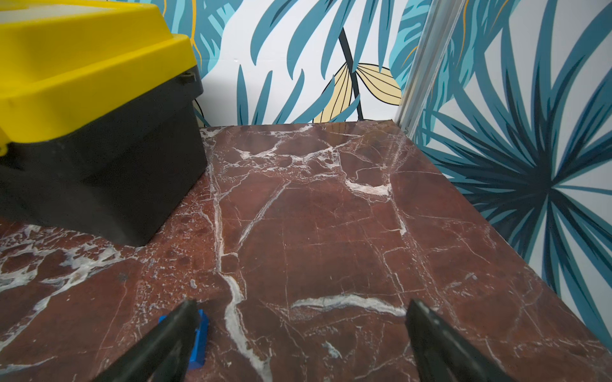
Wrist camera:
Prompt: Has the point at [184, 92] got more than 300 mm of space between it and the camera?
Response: No

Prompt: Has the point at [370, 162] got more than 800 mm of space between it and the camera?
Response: No

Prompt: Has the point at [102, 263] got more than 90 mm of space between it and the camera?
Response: Yes

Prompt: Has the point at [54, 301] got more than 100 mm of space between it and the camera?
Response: Yes

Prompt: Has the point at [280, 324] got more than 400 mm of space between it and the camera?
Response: No

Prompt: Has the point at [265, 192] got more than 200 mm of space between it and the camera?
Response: Yes

